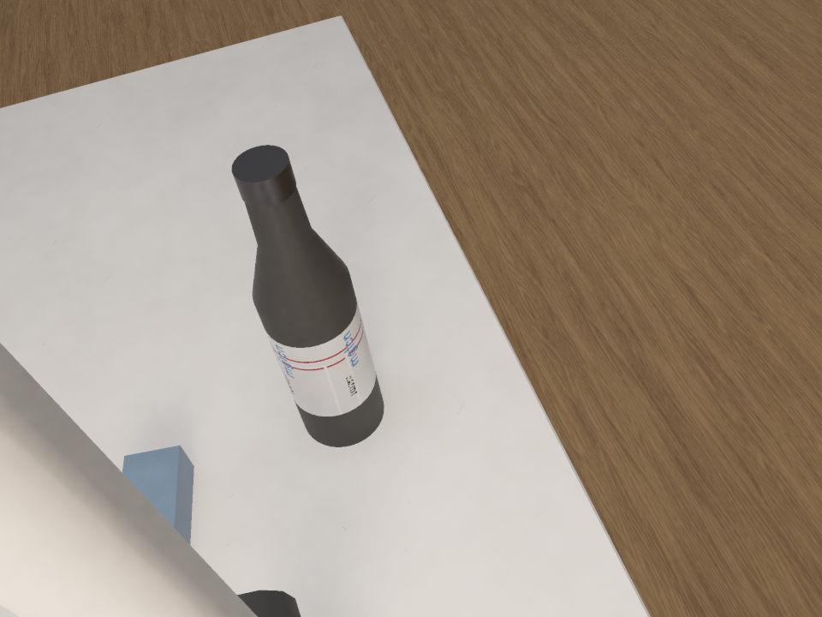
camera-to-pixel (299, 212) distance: 424 mm
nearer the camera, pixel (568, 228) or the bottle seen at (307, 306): the bottle seen at (307, 306)
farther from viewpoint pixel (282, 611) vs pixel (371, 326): pixel (371, 326)
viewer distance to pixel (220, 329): 647 mm
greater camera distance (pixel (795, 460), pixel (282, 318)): pixel (795, 460)
